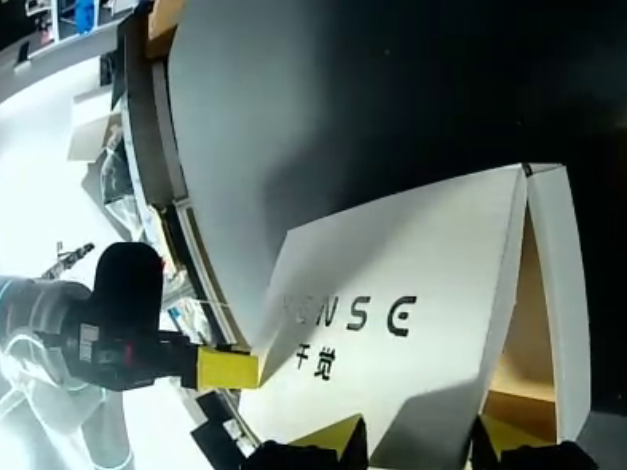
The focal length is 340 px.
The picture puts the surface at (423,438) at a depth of 3.9 inches.
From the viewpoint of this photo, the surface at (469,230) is 4.5 inches away.
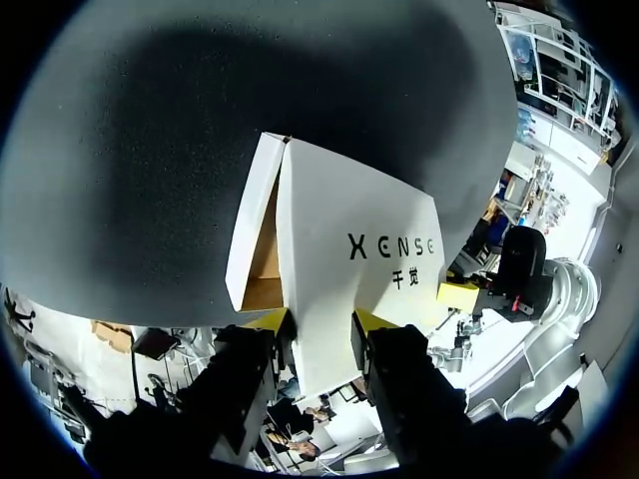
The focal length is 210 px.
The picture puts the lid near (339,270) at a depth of 5.1 inches.
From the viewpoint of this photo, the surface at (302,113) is 5.5 inches away.
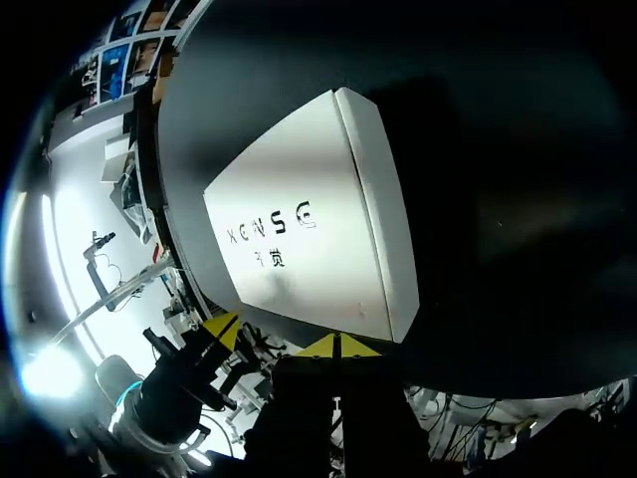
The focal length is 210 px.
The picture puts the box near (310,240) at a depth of 4.4 inches.
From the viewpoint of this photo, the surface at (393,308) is 4.1 inches away.
